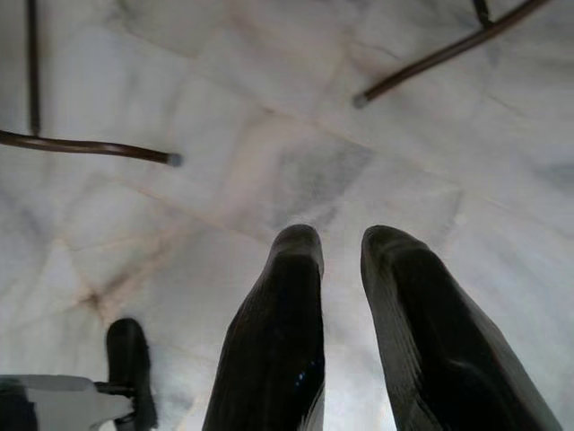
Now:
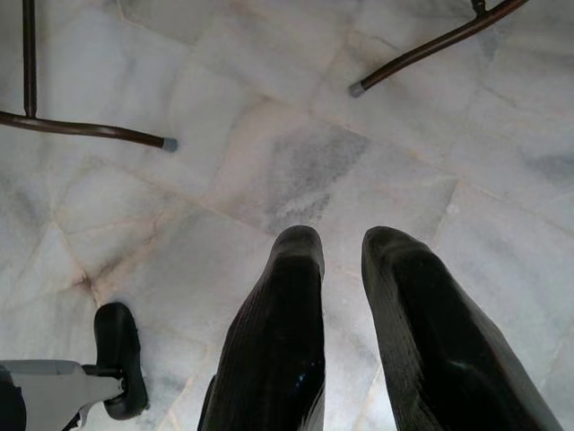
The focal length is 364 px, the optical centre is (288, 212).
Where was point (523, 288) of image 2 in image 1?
[533, 299]
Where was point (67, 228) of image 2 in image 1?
[73, 245]
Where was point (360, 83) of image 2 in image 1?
[364, 94]
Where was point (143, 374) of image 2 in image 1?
[153, 392]
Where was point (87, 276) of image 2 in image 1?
[94, 293]
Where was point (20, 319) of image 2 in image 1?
[26, 338]
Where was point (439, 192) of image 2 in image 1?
[445, 203]
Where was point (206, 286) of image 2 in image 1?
[213, 302]
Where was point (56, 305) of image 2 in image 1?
[63, 324]
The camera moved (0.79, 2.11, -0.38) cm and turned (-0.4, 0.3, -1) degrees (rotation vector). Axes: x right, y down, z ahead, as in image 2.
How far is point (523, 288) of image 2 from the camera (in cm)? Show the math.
Same point in image 1: (533, 299)
Lens distortion: small
Without the rotation = (533, 299) rotated by (0.4, -0.3, 1) degrees = (528, 300)
Shift in y = 300 - 288 = 12 px
Pixels from centre = 300 - 212 = 88 px
Depth = (focal length * move down - pixels from centre * move ahead) / shift = (364 * 2.11 - 88 * (-0.38)) / 12 = (768.04 - (-33.44)) / 12 = 801.48 / 12 = 66.8 cm
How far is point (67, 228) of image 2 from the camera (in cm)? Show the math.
Same point in image 1: (73, 245)
Lens distortion: small
Without the rotation = (73, 245) rotated by (0.4, -0.3, 1) degrees = (70, 239)
Shift in y = 239 - 228 = 11 px
Pixels from centre = 239 - 212 = 27 px
Depth = (focal length * move down - pixels from centre * move ahead) / shift = (364 * 2.11 - 27 * (-0.38)) / 11 = (768.04 - (-10.26)) / 11 = 778.3 / 11 = 70.8 cm
